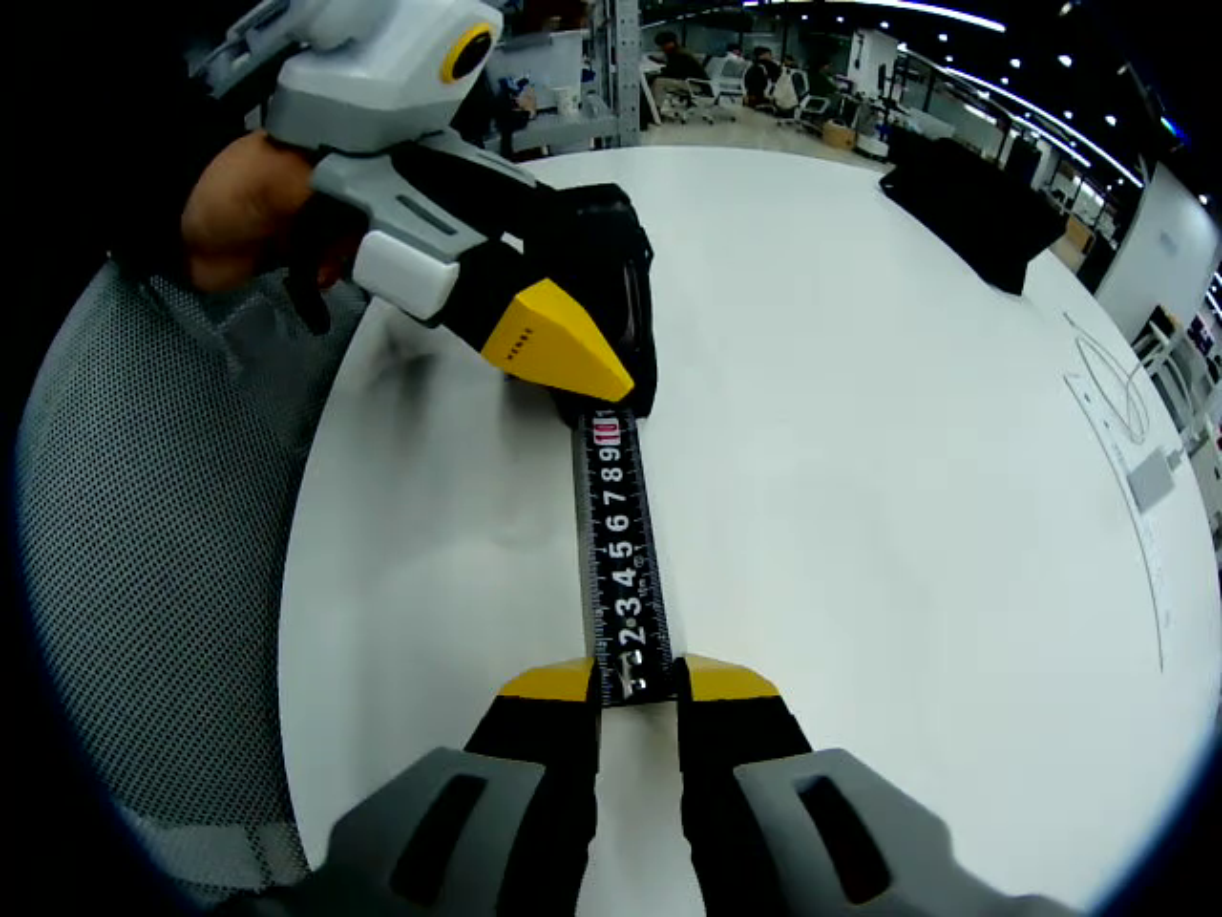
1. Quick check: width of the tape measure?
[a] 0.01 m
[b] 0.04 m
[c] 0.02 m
c
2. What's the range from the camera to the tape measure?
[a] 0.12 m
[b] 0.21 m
a
